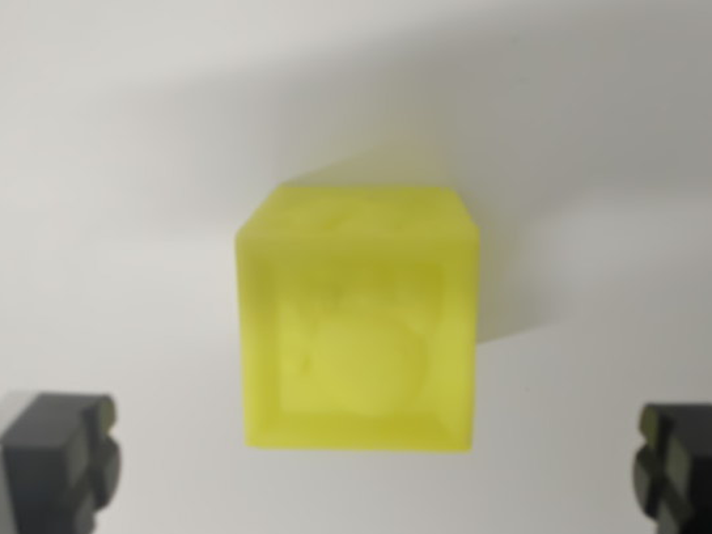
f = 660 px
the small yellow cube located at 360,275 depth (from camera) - 0.152 m
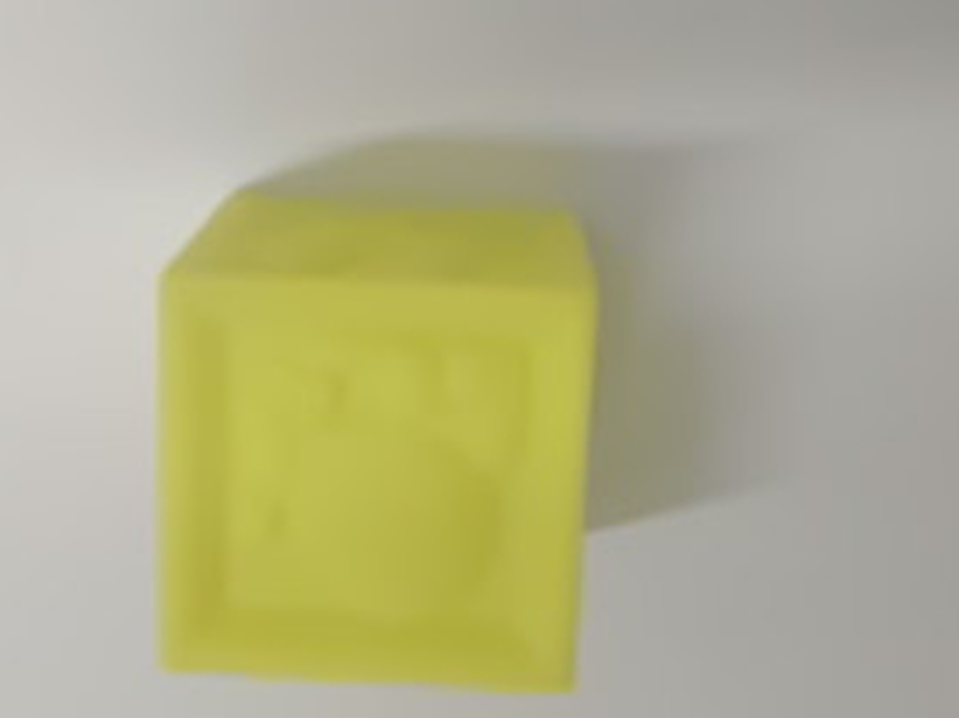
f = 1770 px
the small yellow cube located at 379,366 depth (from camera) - 0.224 m
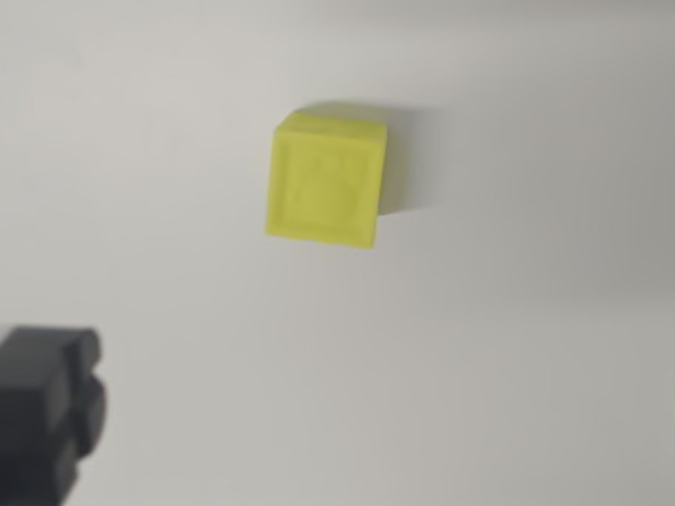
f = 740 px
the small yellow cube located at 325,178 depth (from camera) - 0.363 m
